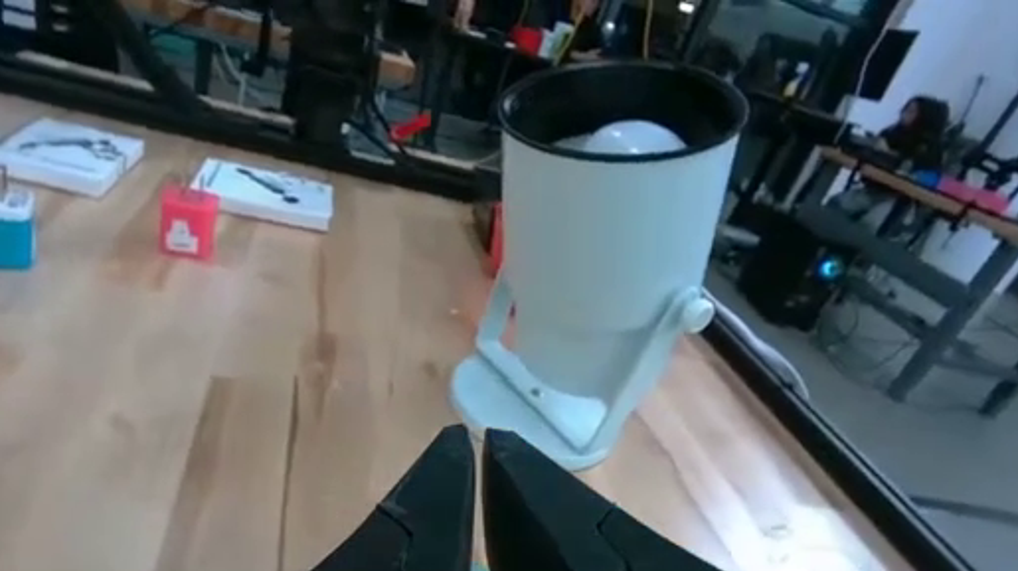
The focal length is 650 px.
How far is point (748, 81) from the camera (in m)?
3.625
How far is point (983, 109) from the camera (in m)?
3.390
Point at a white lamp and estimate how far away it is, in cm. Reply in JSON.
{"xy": [621, 129], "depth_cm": 29.1}
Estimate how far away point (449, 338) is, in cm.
45.3
